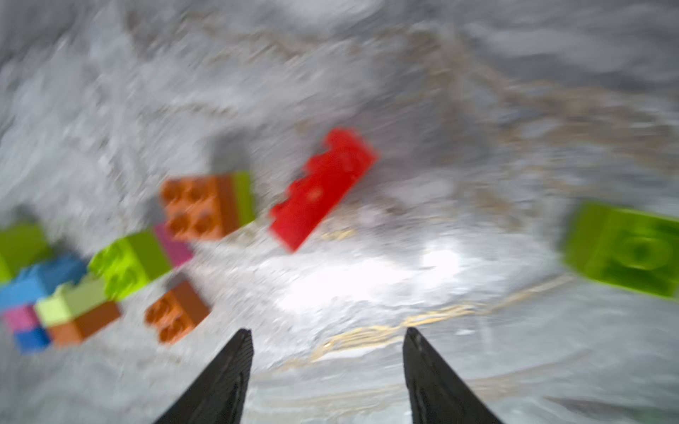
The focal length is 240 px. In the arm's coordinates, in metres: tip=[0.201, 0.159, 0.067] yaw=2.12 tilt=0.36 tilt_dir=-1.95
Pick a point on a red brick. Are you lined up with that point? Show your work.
Red brick: pixel (322, 188)
Where the gripper would land: (352, 273)
Gap right in the picture ~ -0.011 m
Gap up in the picture ~ 0.055 m
Picture right, in the arm's axes = (cos(yaw), sin(yaw)) = (cos(2.12), sin(2.12)) = (-0.522, 0.853)
Picture up, in the arm's axes = (-sin(yaw), cos(yaw)) = (-0.853, -0.522)
Move = gap right * picture right + gap up * picture up = -0.011 * (-0.522, 0.853) + 0.055 * (-0.853, -0.522) = (-0.041, -0.038) m
New position = tip + move = (0.201, 0.159) + (-0.041, -0.038) = (0.160, 0.121) m
Length of the move = sqrt((-0.041)**2 + (-0.038)**2) = 0.056 m
Lined up (within 0.02 m)? 0.056 >= 0.02, so no
